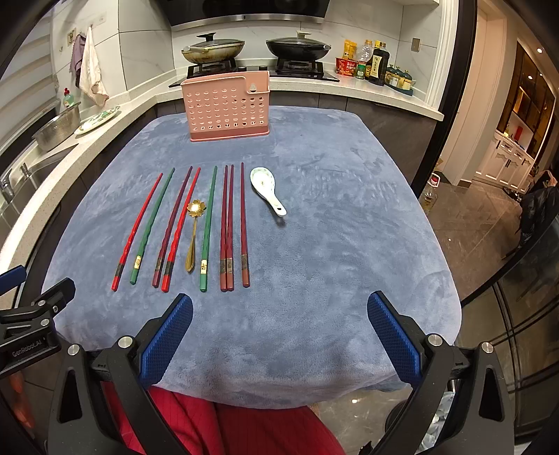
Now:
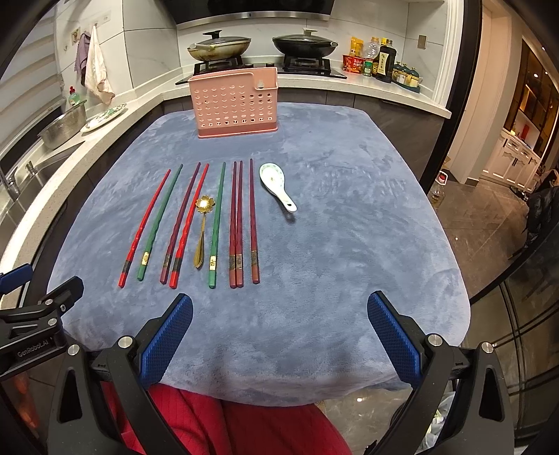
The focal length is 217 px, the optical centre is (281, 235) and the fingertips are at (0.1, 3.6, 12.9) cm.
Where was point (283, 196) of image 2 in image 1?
[273, 200]
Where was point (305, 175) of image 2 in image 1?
[296, 178]
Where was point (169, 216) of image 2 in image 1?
[161, 220]
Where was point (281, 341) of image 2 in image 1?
[271, 343]
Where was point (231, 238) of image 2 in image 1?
[222, 242]
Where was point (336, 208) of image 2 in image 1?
[327, 211]
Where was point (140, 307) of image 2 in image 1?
[133, 311]
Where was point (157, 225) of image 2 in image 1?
[149, 229]
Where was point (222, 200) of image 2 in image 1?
[213, 204]
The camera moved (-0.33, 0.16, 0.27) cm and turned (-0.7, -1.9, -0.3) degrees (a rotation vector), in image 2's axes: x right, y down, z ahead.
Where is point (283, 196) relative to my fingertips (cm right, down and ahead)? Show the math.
Same point in image 1: (273, 200)
Lens distortion: small
Corrected for the turn = (273, 200) rotated by (0.7, 1.9, 0.3) degrees = (280, 197)
Shift in x = 280 - 283 = -3 px, too small to triangulate
Depth ~ 29.3 cm
Right of the camera ~ 0.4 cm
Down from the camera ~ -5.4 cm
From the fingertips = (right, down, depth) - fingertips = (0.4, -5.4, 29.3) - (0.1, 3.6, 12.9) = (0.3, -9.0, 16.4) cm
Between the fingers? no
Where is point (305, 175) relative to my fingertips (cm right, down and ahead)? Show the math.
Same point in image 1: (296, 178)
Lens distortion: small
Corrected for the turn = (296, 178) rotated by (0.7, 1.9, 0.3) degrees = (304, 175)
Shift in x = 304 - 305 = -1 px, too small to triangulate
Depth ~ 35.2 cm
Right of the camera ~ 4.1 cm
Down from the camera ~ -10.1 cm
From the fingertips = (right, down, depth) - fingertips = (4.1, -10.1, 35.2) - (0.1, 3.6, 12.9) = (4.0, -13.7, 22.3) cm
Between the fingers? no
